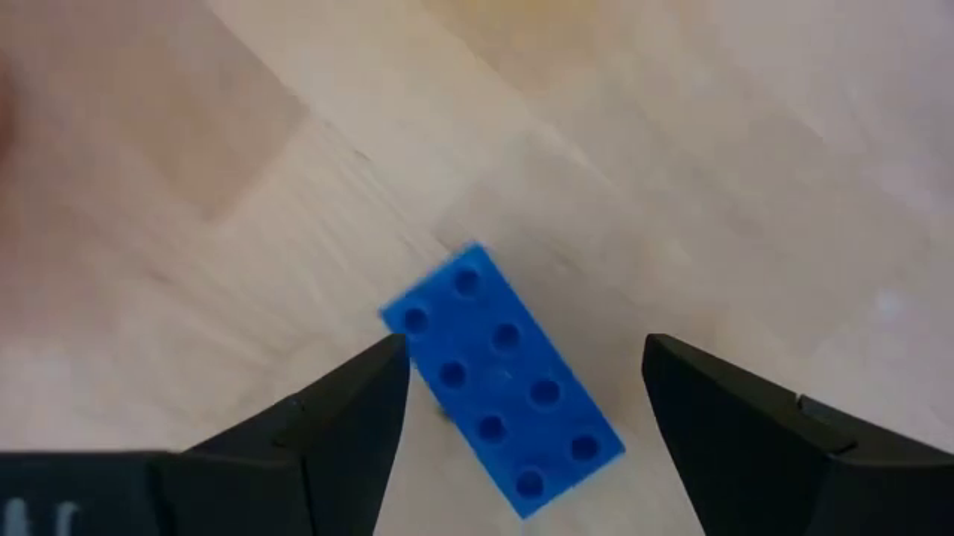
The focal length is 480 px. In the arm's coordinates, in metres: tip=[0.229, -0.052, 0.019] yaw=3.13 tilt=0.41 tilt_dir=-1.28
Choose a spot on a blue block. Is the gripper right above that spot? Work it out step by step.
Blue block: pixel (500, 378)
Where the gripper would land: (526, 348)
Error right in the picture ≈ -0.006 m
Error up in the picture ≈ -0.008 m
Picture right, in the arm's axes = (cos(yaw), sin(yaw)) = (cos(3.13), sin(3.13)) = (-1.000, 0.012)
Picture up, in the arm's axes = (-sin(yaw), cos(yaw)) = (-0.012, -1.000)
Move = error right × picture right + error up × picture up = -0.006 × (-1.000, 0.012) + (-0.008) × (-0.012, -1.000) = (0.006, 0.008) m
New position = tip + move = (0.229, -0.052) + (0.006, 0.008) = (0.235, -0.044) m
Distance to move = √(0.006² + 0.008²) = 0.010 m
Lined up (within 0.02 m)? 0.010 < 0.02, so yes
